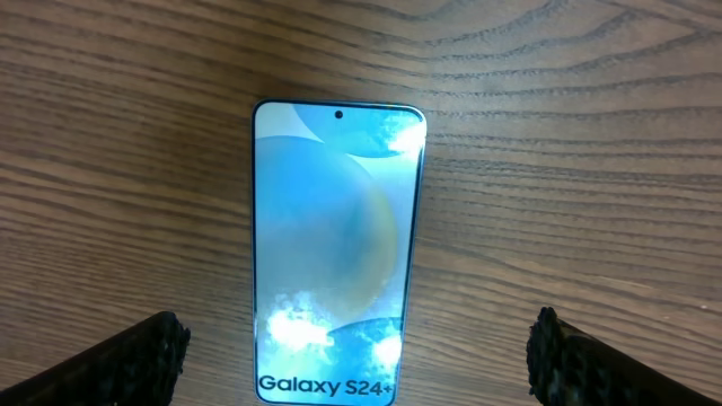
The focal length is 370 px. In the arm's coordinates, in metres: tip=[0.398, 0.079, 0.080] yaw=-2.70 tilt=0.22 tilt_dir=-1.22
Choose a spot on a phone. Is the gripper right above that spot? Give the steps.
Phone: at (336, 148)
Going straight down, the gripper lands at: (356, 237)
Gap right in the picture ≈ -0.009 m
Gap up in the picture ≈ 0.041 m
Picture right, in the arm's axes = (cos(yaw), sin(yaw)) = (cos(-2.70), sin(-2.70)) = (-0.904, -0.427)
Picture up, in the arm's axes = (-sin(yaw), cos(yaw)) = (0.427, -0.904)
Move = gap right * picture right + gap up * picture up = -0.009 * (-0.904, -0.427) + 0.041 * (0.427, -0.904) = (0.026, -0.033) m
Target = tip + move = (0.398, 0.079) + (0.026, -0.033) = (0.424, 0.046) m
Length of the move = sqrt(0.026^2 + (-0.033)^2) = 0.042 m
Lined up (within 0.02 m)? 0.042 >= 0.02, so no
